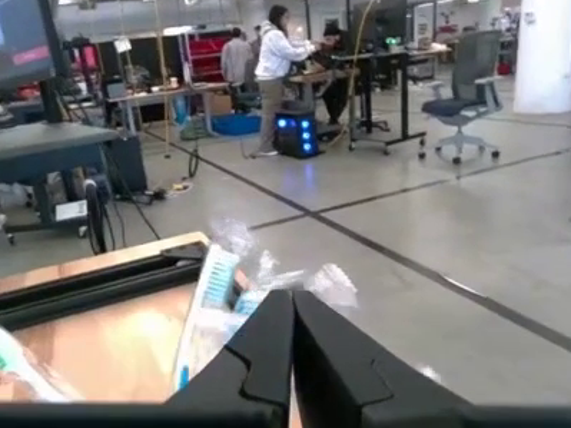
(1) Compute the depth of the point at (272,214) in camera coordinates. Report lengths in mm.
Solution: Along the camera's viewing axis, the point at (272,214) is 3390 mm out.
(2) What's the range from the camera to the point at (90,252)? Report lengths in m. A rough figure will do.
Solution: The point at (90,252) lies at roughly 2.83 m from the camera.
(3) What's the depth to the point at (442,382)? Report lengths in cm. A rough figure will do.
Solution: Along the camera's viewing axis, the point at (442,382) is 162 cm out.
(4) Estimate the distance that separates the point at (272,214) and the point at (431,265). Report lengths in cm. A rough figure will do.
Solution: The estimated distance from the point at (431,265) to the point at (272,214) is 129 cm.
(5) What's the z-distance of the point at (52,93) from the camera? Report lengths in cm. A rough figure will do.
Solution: From the lens, the point at (52,93) is about 128 cm away.
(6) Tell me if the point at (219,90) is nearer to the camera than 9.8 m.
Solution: Yep
